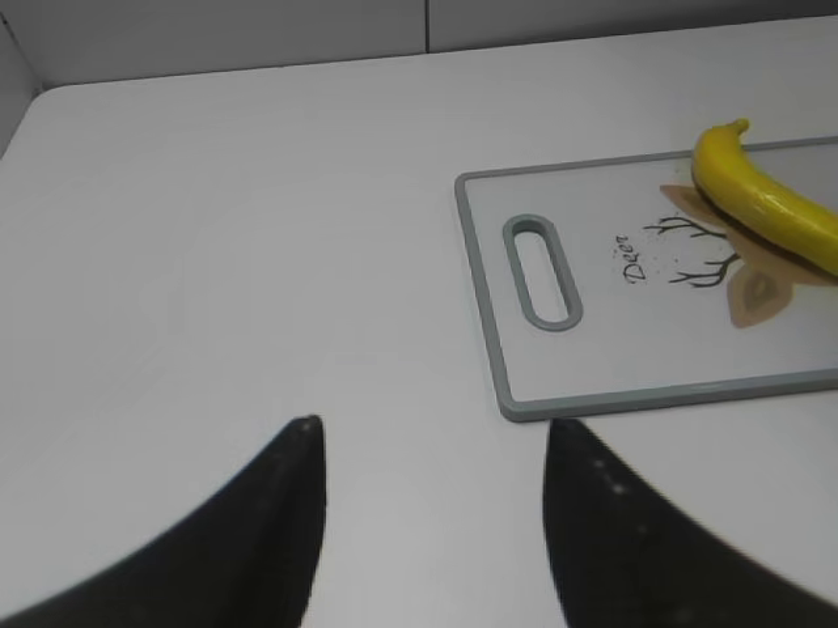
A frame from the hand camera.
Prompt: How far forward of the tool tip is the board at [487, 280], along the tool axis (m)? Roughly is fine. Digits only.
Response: 0.32

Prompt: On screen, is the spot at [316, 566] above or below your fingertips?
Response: below

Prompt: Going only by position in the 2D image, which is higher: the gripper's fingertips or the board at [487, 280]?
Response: the board at [487, 280]

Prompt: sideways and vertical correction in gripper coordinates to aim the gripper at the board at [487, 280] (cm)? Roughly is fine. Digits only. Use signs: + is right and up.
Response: 4, -7

